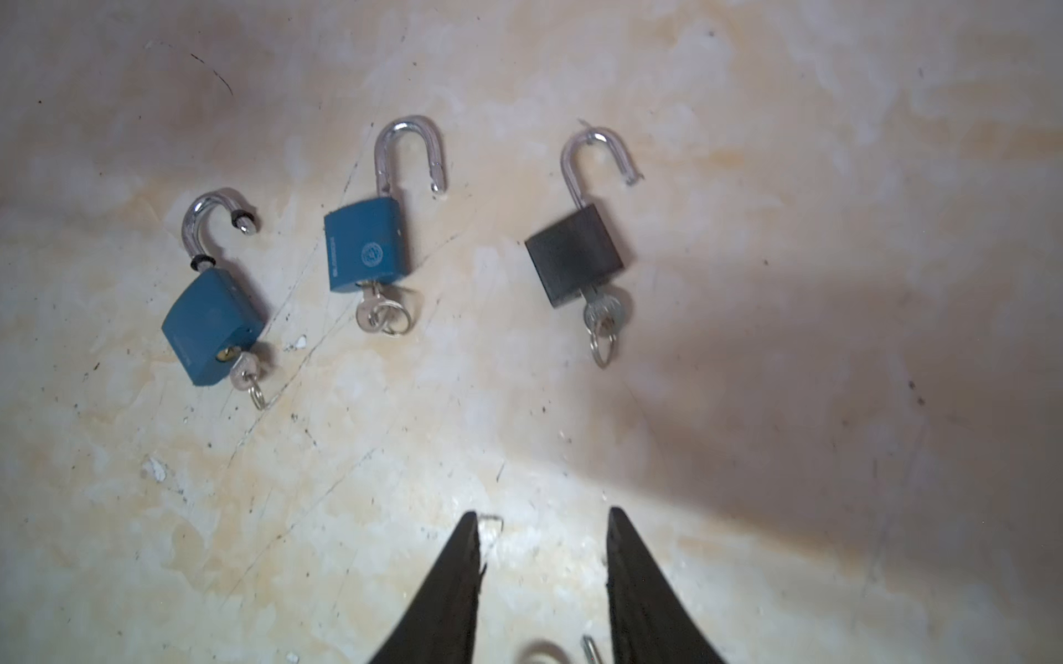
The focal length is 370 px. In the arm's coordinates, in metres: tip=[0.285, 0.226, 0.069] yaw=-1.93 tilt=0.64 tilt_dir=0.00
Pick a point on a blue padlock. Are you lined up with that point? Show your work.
Blue padlock: pixel (367, 252)
Going straight down, the gripper lands at: (571, 476)
Offset right in the image ≈ -0.087 m
Offset up in the image ≈ 0.089 m
Image right, in the arm's axes = (cos(yaw), sin(yaw)) = (cos(-1.93), sin(-1.93)) = (-0.352, -0.936)
Image up, in the arm's axes = (-sin(yaw), cos(yaw)) = (0.936, -0.352)
Move = offset right · image right + offset up · image up = -0.087 · (-0.352, -0.936) + 0.089 · (0.936, -0.352) = (0.114, 0.050) m
Target = tip + move = (0.285, 0.226) + (0.114, 0.050) = (0.399, 0.276) m
Length of the move = √(0.114² + 0.050²) = 0.124 m
Lined up (within 0.02 m)? 0.124 ≥ 0.02, so no
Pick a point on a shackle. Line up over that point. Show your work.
Shackle: pixel (415, 123)
Going straight down, the gripper lands at: (571, 476)
Offset right in the image ≈ -0.069 m
Offset up in the image ≈ 0.148 m
Image right, in the arm's axes = (cos(yaw), sin(yaw)) = (cos(-1.93), sin(-1.93)) = (-0.352, -0.936)
Image up, in the arm's axes = (-sin(yaw), cos(yaw)) = (0.936, -0.352)
Move = offset right · image right + offset up · image up = -0.069 · (-0.352, -0.936) + 0.148 · (0.936, -0.352) = (0.163, 0.012) m
Target = tip + move = (0.285, 0.226) + (0.163, 0.012) = (0.448, 0.238) m
Length of the move = √(0.163² + 0.012²) = 0.163 m
Lined up before moving (within 0.02 m)? 0.163 ≥ 0.02, so no
